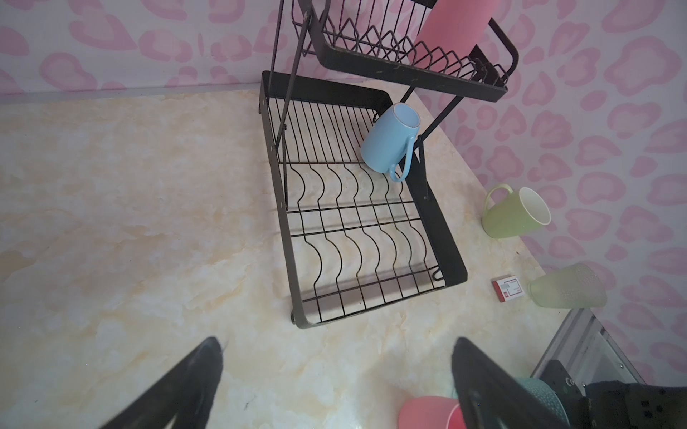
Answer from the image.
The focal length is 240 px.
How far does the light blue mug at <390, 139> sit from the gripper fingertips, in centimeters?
roughly 39 cm
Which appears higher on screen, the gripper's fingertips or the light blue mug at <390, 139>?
the light blue mug at <390, 139>
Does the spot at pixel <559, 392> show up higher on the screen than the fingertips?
no
